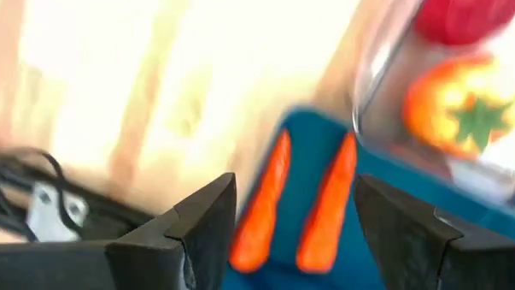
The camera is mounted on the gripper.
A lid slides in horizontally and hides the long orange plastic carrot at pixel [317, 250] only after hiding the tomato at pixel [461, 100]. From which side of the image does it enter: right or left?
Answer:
right
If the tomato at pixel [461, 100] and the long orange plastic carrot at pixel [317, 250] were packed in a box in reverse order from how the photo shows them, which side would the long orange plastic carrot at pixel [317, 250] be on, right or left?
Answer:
right
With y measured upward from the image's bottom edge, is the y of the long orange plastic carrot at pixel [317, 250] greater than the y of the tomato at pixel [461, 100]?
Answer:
no
